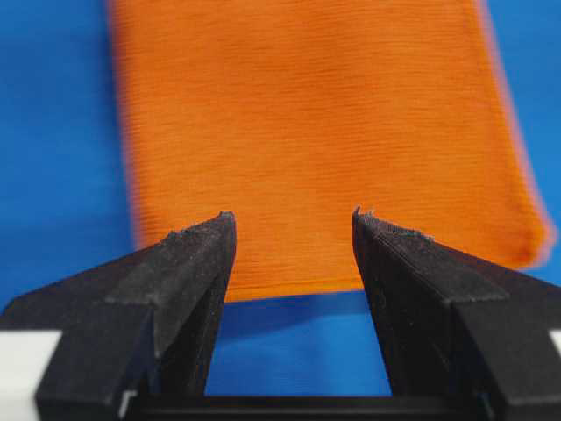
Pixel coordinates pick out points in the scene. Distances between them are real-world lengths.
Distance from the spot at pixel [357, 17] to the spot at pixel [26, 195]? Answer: 151 mm.
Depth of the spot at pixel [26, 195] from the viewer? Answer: 214 mm.
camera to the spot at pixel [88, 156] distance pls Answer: 218 mm.
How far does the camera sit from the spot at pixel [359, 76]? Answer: 228 mm.
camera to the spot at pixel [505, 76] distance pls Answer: 237 mm.
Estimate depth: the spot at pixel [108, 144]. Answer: 219 mm.
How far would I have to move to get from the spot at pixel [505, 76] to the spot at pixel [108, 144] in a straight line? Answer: 167 mm.
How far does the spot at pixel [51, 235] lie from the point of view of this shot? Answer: 211 mm.
